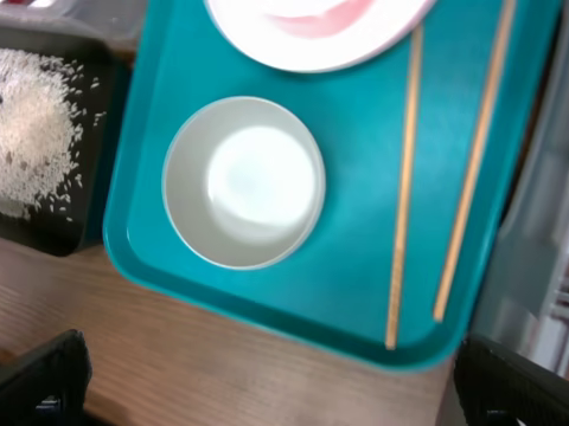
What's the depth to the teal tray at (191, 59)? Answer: 0.329 m.
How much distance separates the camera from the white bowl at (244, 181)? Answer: 0.313 m.
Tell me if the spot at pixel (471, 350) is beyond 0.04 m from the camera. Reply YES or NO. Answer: YES.
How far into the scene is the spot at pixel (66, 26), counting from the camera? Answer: 0.287 m.
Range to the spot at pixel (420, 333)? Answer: 0.283 m.
